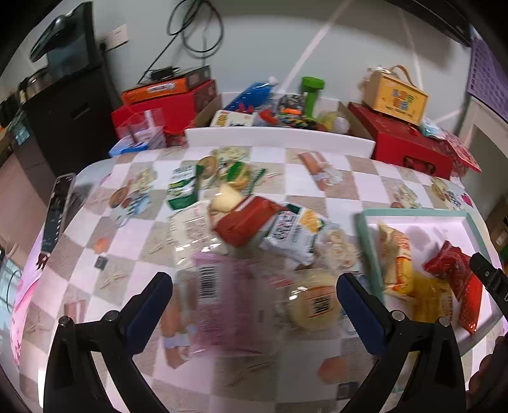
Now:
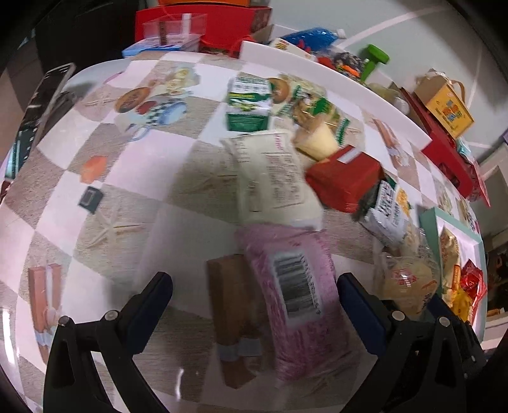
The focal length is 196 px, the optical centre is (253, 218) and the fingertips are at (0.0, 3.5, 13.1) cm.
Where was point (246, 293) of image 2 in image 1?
[178, 306]
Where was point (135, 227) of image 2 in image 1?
[123, 275]
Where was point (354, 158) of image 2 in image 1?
[247, 204]
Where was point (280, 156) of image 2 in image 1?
[196, 220]
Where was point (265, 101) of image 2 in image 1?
[189, 184]
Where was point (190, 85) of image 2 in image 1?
[152, 180]
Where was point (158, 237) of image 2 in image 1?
[134, 279]
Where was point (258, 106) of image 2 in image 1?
[183, 189]
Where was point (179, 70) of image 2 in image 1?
[144, 169]
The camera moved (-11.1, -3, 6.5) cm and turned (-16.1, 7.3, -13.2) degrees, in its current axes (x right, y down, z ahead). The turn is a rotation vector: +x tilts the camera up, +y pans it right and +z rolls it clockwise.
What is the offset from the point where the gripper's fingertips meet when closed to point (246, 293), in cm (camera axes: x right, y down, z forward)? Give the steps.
Same point in image 1: (178, 306)
Lens distortion: too large to triangulate
Depth ≈ 11.9 cm
Right of the camera ≈ -0.4 cm
Down from the camera ≈ 4.8 cm
From the fingertips = (right, down, depth) - fingertips = (-0.4, 4.8, 11.9) - (0.0, 3.5, 13.1) = (-0.4, 1.3, -1.2) cm
Between the fingers? yes
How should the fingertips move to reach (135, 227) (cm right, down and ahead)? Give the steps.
Same point in image 1: (123, 275)
Lens distortion: too large to triangulate
Depth ≈ 11.8 cm
Right of the camera ≈ -8.1 cm
Down from the camera ≈ 0.6 cm
From the fingertips = (right, down, depth) - fingertips = (-8.1, 0.6, 11.8) - (0.0, 3.5, 13.1) = (-8.1, -2.9, -1.3) cm
Between the fingers? no
